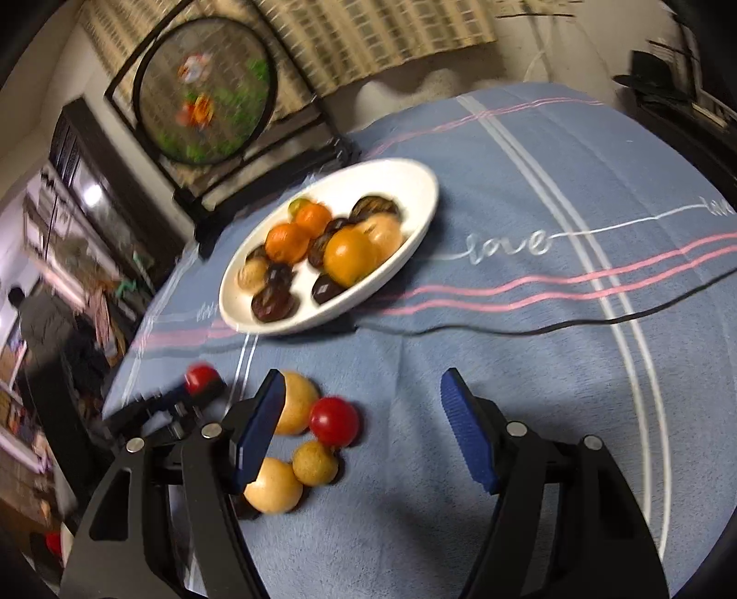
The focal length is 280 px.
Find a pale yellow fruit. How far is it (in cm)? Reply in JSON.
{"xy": [275, 491], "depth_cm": 12.7}
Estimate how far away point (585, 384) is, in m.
0.11
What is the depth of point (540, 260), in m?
0.16
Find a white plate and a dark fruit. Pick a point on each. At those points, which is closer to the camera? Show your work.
White plate: pixel (408, 181), depth ≈ 27.5 cm
Dark fruit: pixel (272, 304), depth ≈ 23.2 cm
Compare the depths: 23.2 < 27.5
Closer: dark fruit
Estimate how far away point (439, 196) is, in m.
0.26
